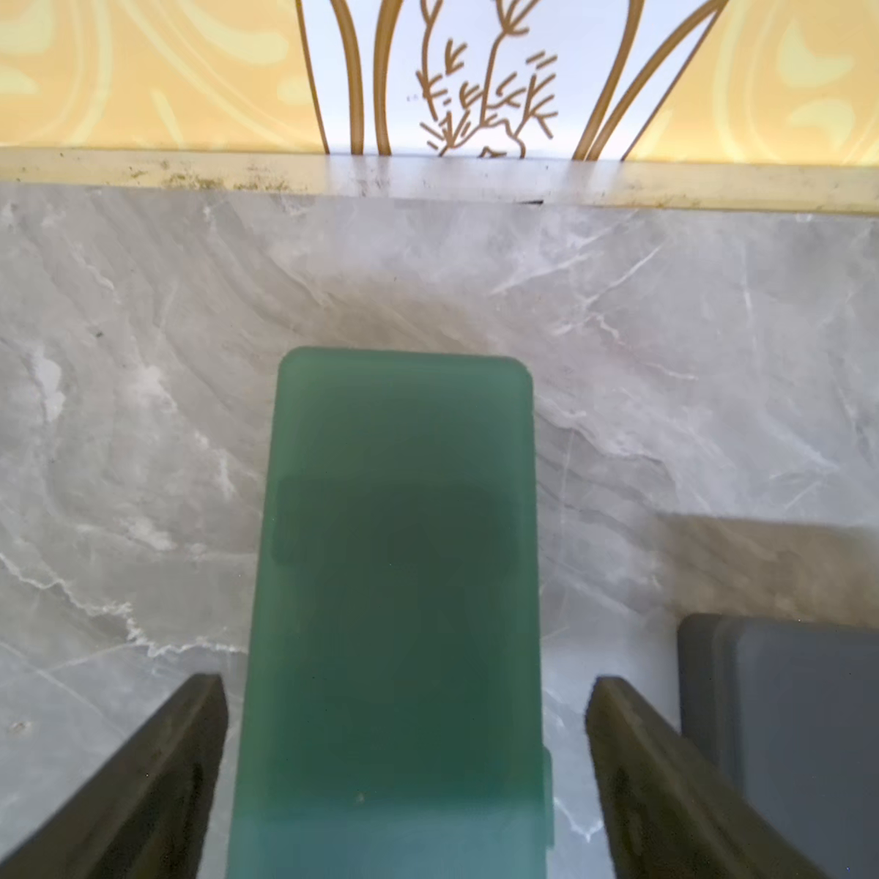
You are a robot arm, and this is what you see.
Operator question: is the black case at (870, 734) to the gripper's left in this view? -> no
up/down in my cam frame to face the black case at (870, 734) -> down
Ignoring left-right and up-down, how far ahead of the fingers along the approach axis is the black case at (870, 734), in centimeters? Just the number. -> 0.8
